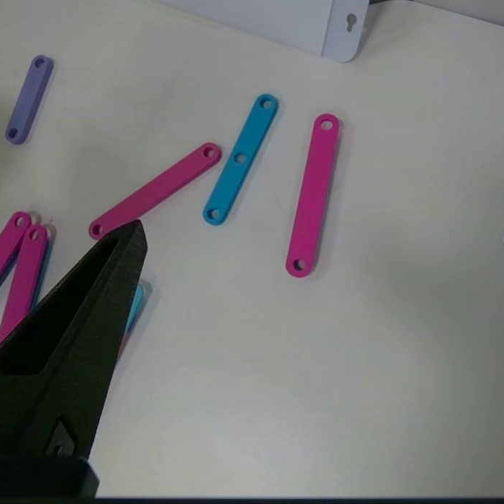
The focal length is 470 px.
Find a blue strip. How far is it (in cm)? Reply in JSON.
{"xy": [262, 112], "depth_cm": 39.0}
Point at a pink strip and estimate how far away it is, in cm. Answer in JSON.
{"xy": [204, 155], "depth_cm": 39.4}
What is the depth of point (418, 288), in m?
0.347
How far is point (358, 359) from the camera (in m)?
0.342
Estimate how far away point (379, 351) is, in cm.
34.1
